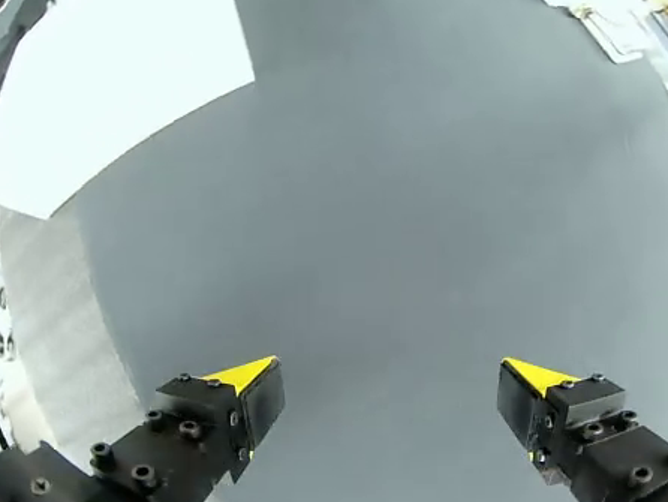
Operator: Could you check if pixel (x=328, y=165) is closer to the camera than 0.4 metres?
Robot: Yes
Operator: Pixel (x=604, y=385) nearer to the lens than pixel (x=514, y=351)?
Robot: Yes
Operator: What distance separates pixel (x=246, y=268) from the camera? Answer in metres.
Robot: 0.324 metres
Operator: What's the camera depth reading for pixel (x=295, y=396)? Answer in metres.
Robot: 0.304 metres
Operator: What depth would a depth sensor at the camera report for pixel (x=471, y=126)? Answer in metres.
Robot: 0.347 metres
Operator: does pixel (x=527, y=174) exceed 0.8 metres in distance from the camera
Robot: No
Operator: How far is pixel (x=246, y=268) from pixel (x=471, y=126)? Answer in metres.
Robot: 0.313 metres
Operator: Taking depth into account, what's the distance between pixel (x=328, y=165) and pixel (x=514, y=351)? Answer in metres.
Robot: 0.298 metres
